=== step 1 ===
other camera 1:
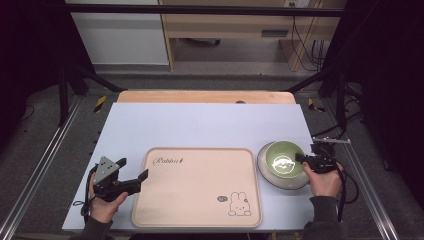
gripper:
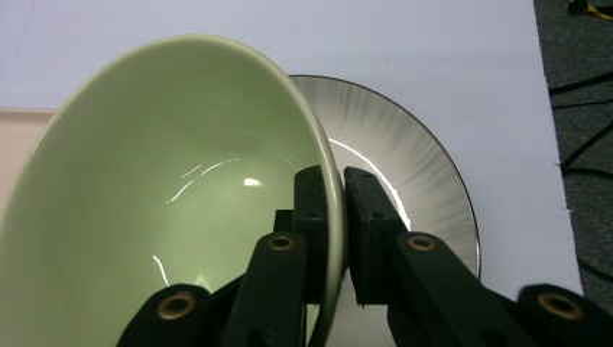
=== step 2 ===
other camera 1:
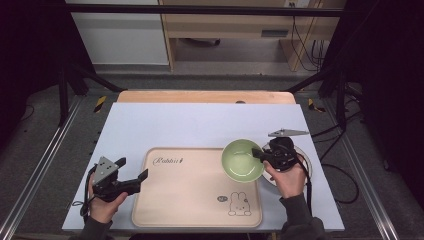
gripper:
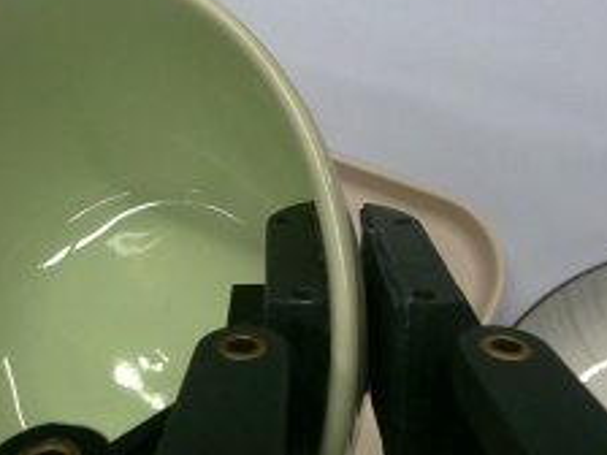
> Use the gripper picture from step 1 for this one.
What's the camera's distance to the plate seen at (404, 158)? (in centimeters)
about 16.0cm
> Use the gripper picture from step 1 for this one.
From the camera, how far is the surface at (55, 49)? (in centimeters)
about 27.4cm
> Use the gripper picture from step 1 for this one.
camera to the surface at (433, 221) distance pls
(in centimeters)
about 14.6cm
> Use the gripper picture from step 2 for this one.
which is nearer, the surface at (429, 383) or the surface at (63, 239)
the surface at (429, 383)
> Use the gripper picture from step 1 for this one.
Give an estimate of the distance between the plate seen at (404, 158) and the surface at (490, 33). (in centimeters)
about 10.8cm
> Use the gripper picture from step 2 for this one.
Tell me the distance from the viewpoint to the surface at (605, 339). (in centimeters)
about 19.9cm
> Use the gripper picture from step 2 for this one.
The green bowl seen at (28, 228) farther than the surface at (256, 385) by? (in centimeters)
about 10.7cm
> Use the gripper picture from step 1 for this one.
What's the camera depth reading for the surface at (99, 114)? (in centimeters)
about 13.7cm
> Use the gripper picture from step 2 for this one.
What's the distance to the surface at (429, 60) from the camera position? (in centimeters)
about 28.1cm
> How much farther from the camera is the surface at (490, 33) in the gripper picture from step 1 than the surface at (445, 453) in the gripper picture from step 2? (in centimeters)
11.7cm
